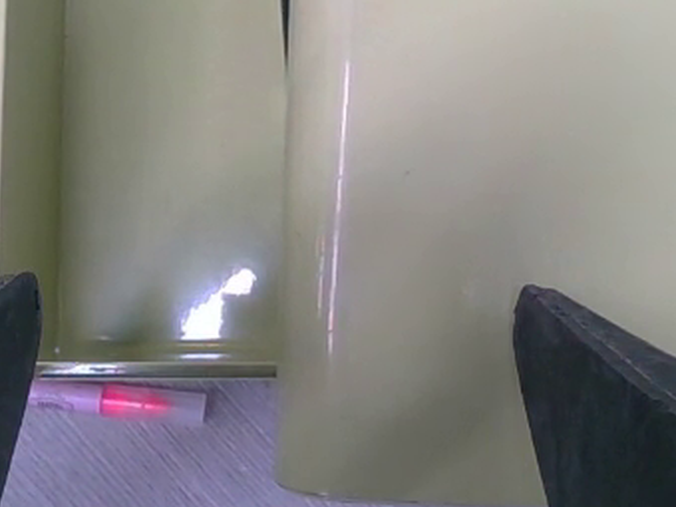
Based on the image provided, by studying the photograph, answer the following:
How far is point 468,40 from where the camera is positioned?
0.16 meters

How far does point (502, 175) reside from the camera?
6.18 inches

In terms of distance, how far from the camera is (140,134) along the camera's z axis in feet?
0.84

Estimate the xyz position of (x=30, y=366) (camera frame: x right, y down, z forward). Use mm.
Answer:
(-54, 20, 148)

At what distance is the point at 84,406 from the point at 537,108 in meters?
0.22

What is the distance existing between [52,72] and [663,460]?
7.98 inches

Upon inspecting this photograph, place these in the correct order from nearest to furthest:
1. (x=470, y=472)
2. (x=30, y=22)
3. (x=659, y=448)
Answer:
(x=659, y=448), (x=470, y=472), (x=30, y=22)

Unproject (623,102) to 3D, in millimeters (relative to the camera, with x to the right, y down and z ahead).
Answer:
(51, -27, 157)

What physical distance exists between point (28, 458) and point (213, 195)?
141 mm

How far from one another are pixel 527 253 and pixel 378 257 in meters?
0.03

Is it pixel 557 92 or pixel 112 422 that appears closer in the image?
pixel 557 92

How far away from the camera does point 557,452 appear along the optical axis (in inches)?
5.17

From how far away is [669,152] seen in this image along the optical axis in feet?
0.51

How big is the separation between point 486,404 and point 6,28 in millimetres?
139

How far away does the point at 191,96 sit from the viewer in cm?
25.8

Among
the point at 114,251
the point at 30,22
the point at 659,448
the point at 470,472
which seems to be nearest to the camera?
the point at 659,448

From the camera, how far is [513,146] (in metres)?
0.16

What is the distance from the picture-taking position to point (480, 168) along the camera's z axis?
6.19 inches

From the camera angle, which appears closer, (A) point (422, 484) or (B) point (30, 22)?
(A) point (422, 484)

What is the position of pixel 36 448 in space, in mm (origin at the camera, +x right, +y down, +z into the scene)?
(-115, 74, 324)

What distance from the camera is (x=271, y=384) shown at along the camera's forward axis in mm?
334

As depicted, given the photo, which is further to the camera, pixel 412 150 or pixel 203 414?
pixel 203 414

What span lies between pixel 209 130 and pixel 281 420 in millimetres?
119
